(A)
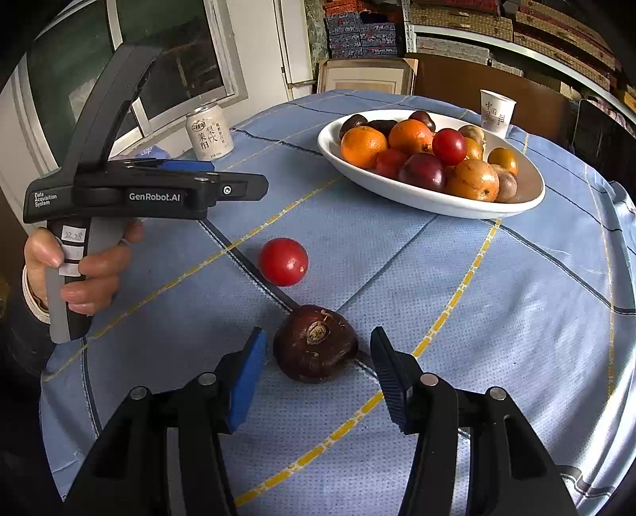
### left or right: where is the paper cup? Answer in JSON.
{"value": "right"}

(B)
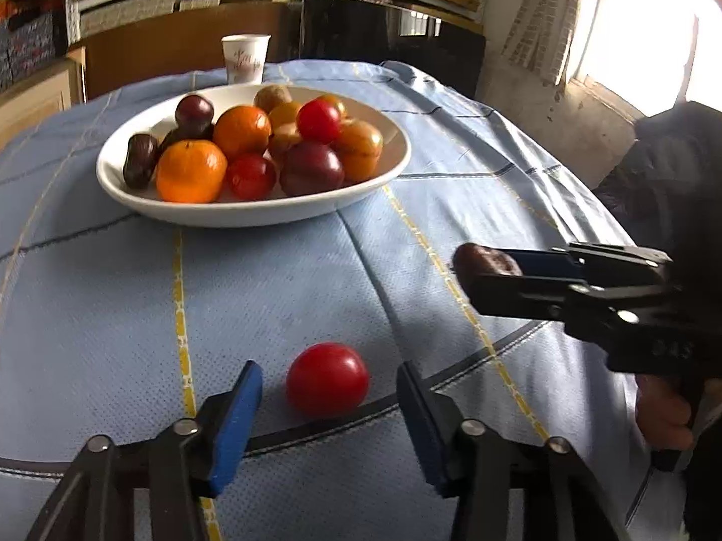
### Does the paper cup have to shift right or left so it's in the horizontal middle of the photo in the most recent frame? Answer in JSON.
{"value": "right"}

